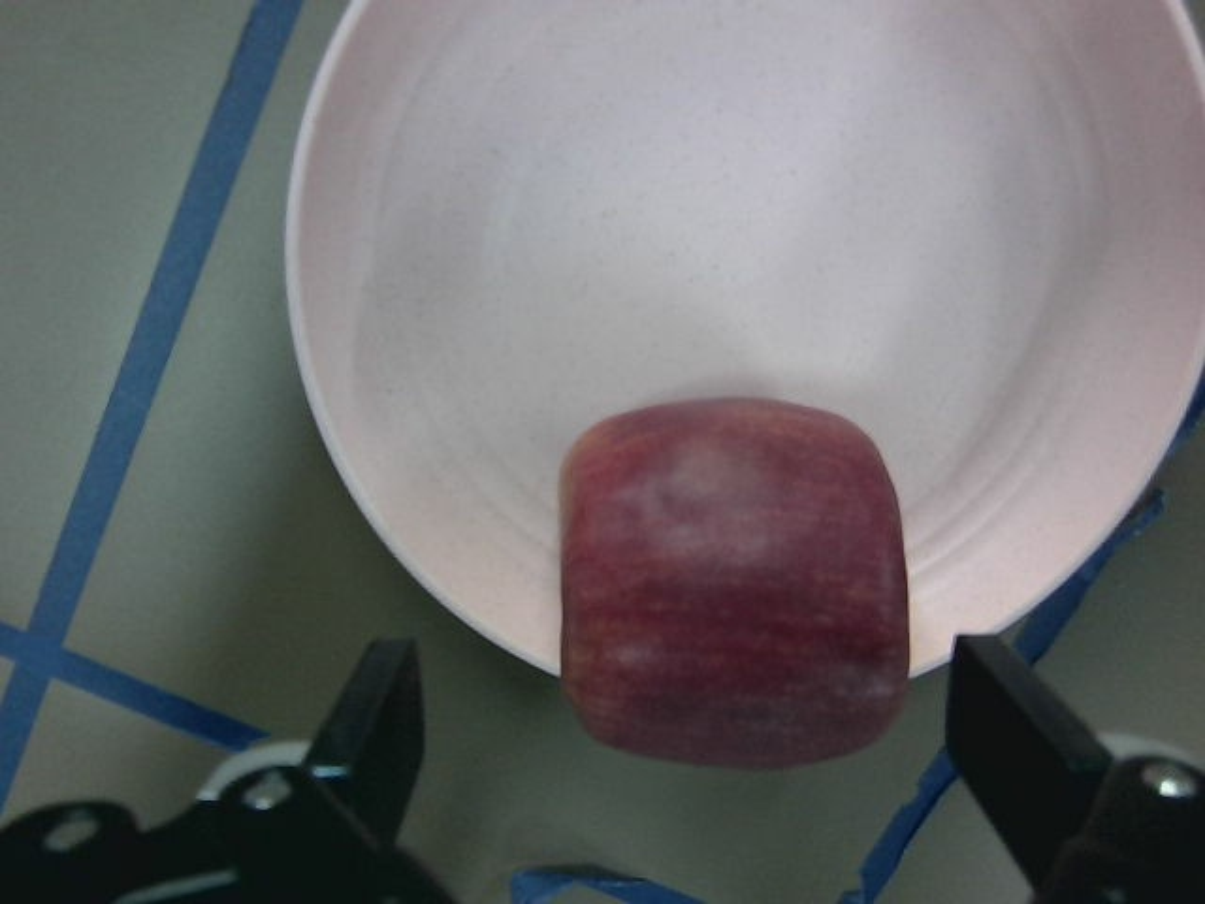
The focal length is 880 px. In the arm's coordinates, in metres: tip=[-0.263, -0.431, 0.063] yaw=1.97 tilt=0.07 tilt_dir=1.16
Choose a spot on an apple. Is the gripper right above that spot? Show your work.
Apple: at (735, 575)
Where the gripper would land: (681, 662)
Offset right in the image ≈ 0.009 m
Offset up in the image ≈ 0.019 m
Image right, in the arm's axes = (cos(yaw), sin(yaw)) = (cos(1.97), sin(1.97)) = (-0.389, 0.921)
Image up, in the arm's axes = (-sin(yaw), cos(yaw)) = (-0.921, -0.389)
Move = offset right × image right + offset up × image up = 0.009 × (-0.389, 0.921) + 0.019 × (-0.921, -0.389) = (-0.021, 0.001) m
Target = tip + move = (-0.263, -0.431) + (-0.021, 0.001) = (-0.284, -0.430) m
Length of the move = √((-0.021)² + 0.001²) = 0.021 m
Lined up (within 0.02 m)? 0.021 ≥ 0.02, so no
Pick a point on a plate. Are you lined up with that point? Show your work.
Plate: at (914, 217)
Where the gripper would land: (681, 662)
Offset right in the image ≈ 0.060 m
Offset up in the image ≈ 0.078 m
Image right, in the arm's axes = (cos(yaw), sin(yaw)) = (cos(1.97), sin(1.97)) = (-0.389, 0.921)
Image up, in the arm's axes = (-sin(yaw), cos(yaw)) = (-0.921, -0.389)
Move = offset right × image right + offset up × image up = 0.060 × (-0.389, 0.921) + 0.078 × (-0.921, -0.389) = (-0.095, 0.025) m
Target = tip + move = (-0.263, -0.431) + (-0.095, 0.025) = (-0.358, -0.406) m
Length of the move = √((-0.095)² + 0.025²) = 0.098 m
Lined up (within 0.02 m)? 0.098 ≥ 0.02, so no
